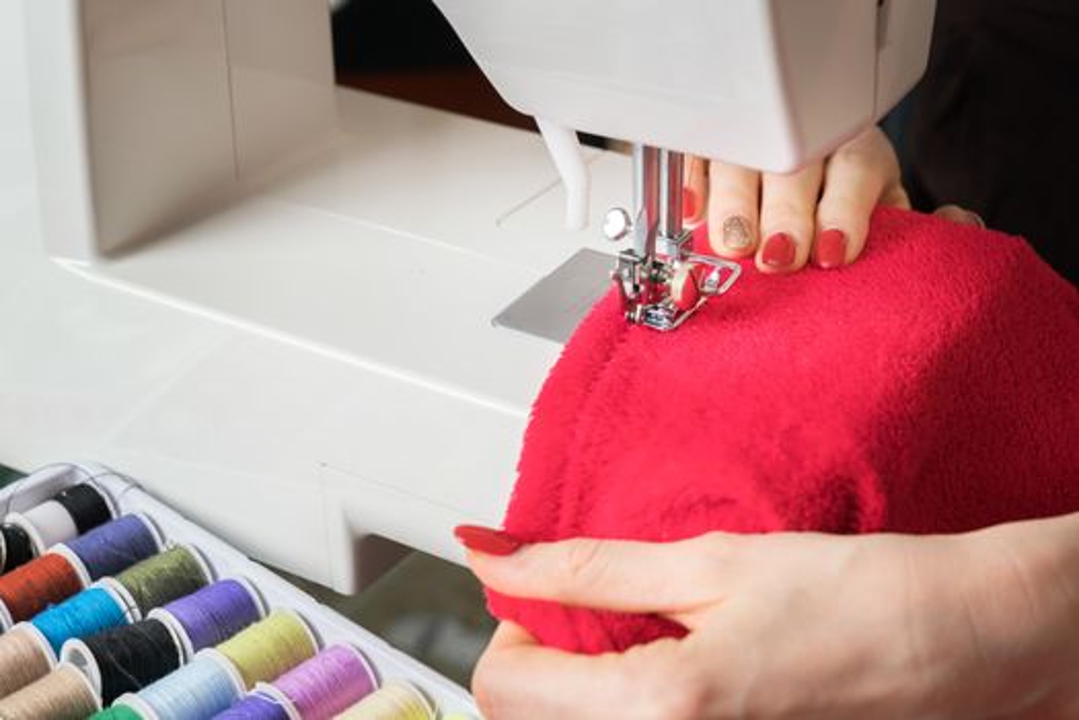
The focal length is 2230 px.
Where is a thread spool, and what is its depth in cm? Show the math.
Pixel: (126, 657)
Edge pixels: (64, 661), (179, 649)
Span in pixels = sqrt((179 - 64)^2 + (661 - 649)^2) = 116 px
Actual span ≈ 2.7 cm
Distance = focal length * actual span / span in pixels = 2230 * 2.7 / 116 = 51.9 cm
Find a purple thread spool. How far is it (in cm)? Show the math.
Pixel: (214, 614)
Edge pixels: (151, 614), (257, 601)
Span in pixels = sqrt((257 - 151)^2 + (614 - 601)^2) = 107 px
Actual span ≈ 2.5 cm
Distance = focal length * actual span / span in pixels = 2230 * 2.5 / 107 = 52.1 cm
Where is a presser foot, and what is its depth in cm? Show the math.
Pixel: (671, 286)
Edge pixels: (619, 293), (740, 272)
Span in pixels = sqrt((740 - 619)^2 + (293 - 272)^2) = 123 px
Actual span ≈ 2.5 cm
Distance = focal length * actual span / span in pixels = 2230 * 2.5 / 123 = 45.3 cm
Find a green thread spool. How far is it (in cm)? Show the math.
Pixel: (270, 649)
Edge pixels: (233, 663), (309, 630)
Span in pixels = sqrt((309 - 233)^2 + (663 - 630)^2) = 83 px
Actual span ≈ 1.9 cm
Distance = focal length * actual span / span in pixels = 2230 * 1.9 / 83 = 51.0 cm
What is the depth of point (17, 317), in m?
0.565
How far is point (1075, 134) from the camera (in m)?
0.632
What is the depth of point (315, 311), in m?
0.528
